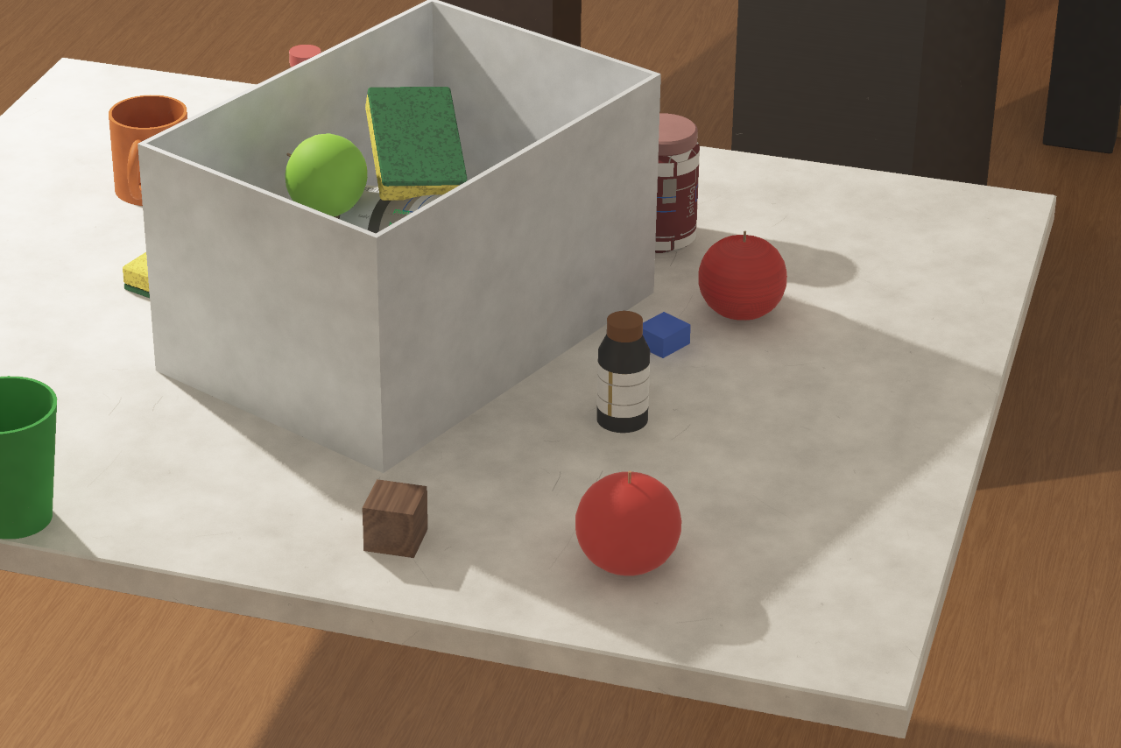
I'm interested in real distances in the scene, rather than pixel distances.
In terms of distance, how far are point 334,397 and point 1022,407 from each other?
5.700 ft

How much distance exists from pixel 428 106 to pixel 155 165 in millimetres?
259

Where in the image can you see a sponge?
[414, 141]

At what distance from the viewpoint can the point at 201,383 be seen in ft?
7.687

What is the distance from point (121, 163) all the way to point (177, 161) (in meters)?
0.396

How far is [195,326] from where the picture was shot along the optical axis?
2315 mm

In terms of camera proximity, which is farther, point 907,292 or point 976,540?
point 976,540

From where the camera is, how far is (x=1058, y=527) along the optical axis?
11.561ft

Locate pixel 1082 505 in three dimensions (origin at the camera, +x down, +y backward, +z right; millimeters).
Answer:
(172, -3567, 681)

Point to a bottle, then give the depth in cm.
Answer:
[623,374], 226.8 cm

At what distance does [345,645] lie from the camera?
129.72 inches

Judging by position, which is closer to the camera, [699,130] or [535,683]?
[535,683]

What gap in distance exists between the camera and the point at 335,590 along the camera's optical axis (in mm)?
2103

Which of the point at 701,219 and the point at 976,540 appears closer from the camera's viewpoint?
the point at 701,219

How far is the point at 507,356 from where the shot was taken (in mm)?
2336

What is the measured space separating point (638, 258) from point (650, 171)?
0.084 meters

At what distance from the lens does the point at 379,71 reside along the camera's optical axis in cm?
248.5

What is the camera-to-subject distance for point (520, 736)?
315.3 cm

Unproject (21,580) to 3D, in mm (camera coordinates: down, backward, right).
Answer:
(257, -3402, -671)
